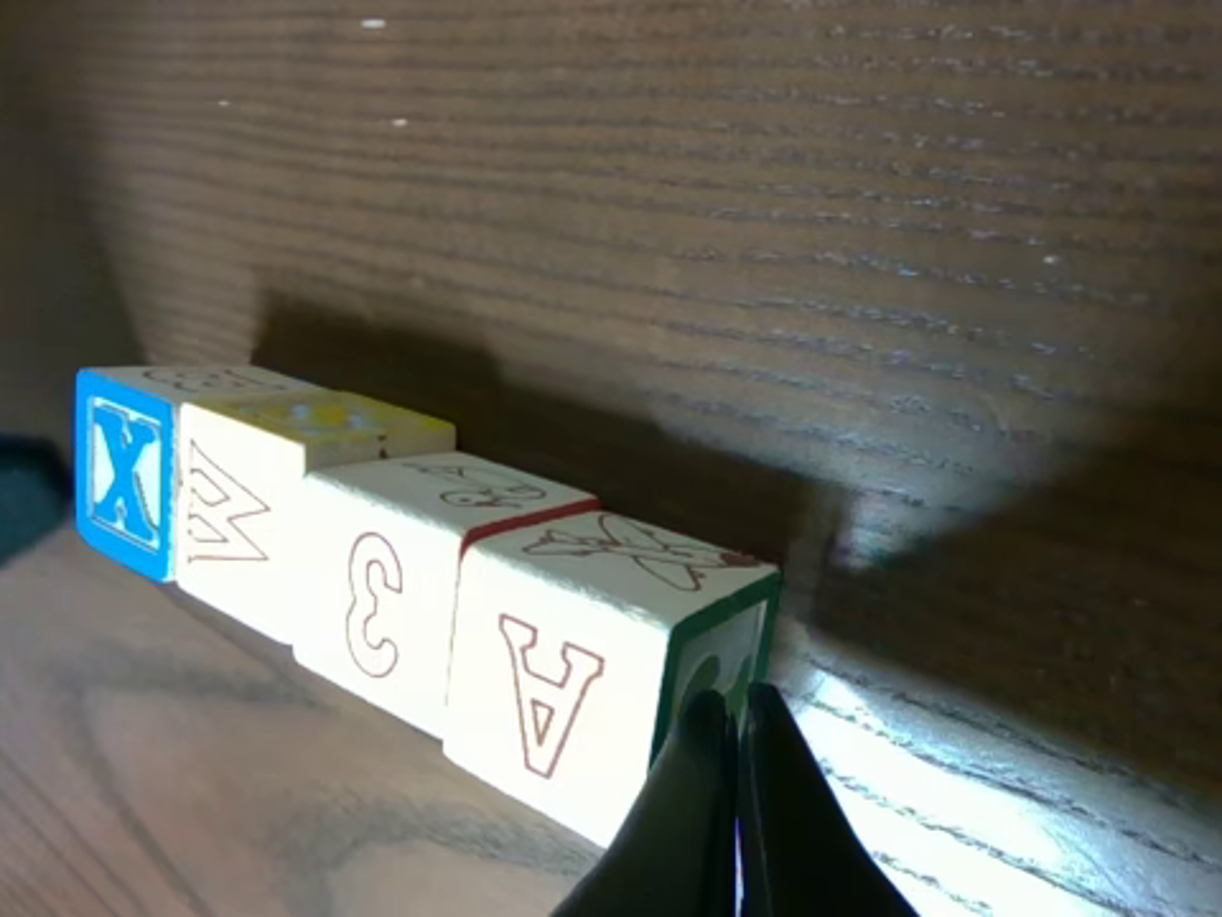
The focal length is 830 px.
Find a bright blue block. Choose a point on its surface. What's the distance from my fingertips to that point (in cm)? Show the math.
Where the fingertips would meet: pixel (718, 758), depth: about 9.5 cm
Bright blue block: pixel (126, 419), depth: about 13.0 cm
Forward = object depth - fingertip depth = 13.0 - 9.5 = 3.5 cm
Right of the fingertips: about -9.4 cm
Down from the fingertips: about -4.1 cm
Distance = sqrt(forward^2 + right^2 + down^2) = sqrt(3.5^2 + (-9.4)^2 + (-4.1)^2) = 10.8 cm
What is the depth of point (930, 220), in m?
0.098
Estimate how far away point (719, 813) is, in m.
0.067
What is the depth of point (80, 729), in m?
0.215
